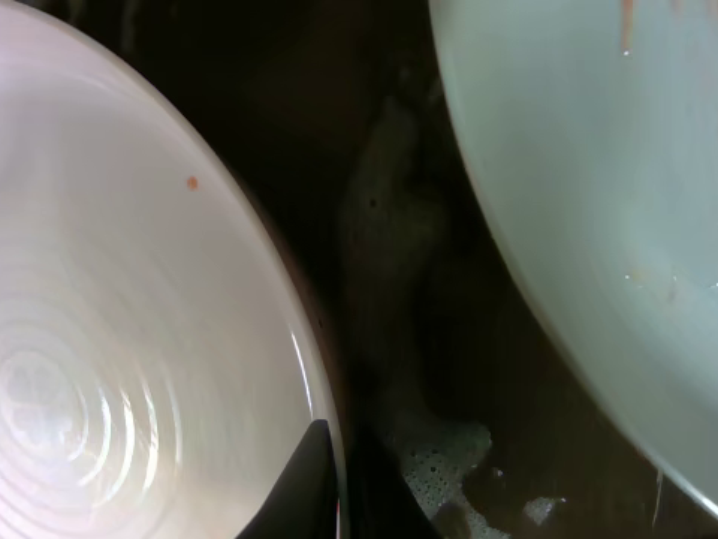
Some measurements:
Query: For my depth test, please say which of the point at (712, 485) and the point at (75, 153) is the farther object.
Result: The point at (75, 153).
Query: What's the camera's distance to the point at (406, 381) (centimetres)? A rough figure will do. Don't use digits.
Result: Ten centimetres.
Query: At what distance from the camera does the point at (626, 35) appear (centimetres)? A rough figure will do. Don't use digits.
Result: Seven centimetres.
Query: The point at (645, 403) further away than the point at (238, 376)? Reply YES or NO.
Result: NO.
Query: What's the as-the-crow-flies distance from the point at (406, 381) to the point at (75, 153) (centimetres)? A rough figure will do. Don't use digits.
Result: Nine centimetres.
